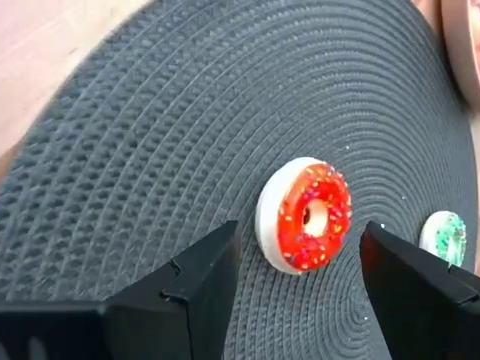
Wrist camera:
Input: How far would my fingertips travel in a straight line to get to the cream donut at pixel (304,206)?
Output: 2.5 cm
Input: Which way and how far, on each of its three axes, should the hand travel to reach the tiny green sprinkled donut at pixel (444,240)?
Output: Right: 10.8 cm; down: 6.0 cm; forward: 10.4 cm
